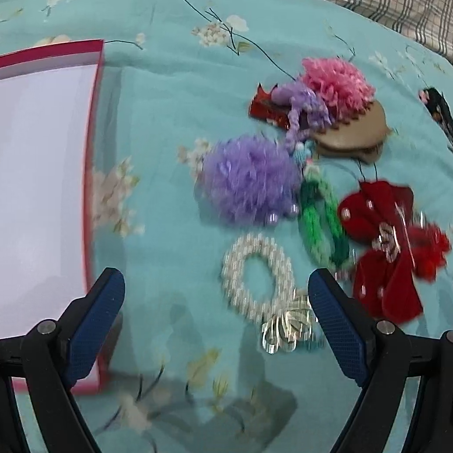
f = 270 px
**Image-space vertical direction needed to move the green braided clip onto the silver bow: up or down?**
Down.

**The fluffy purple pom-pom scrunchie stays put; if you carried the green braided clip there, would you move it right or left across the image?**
Left.

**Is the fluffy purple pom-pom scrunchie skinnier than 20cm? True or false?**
True.

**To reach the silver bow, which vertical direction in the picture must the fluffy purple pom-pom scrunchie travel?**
Down.

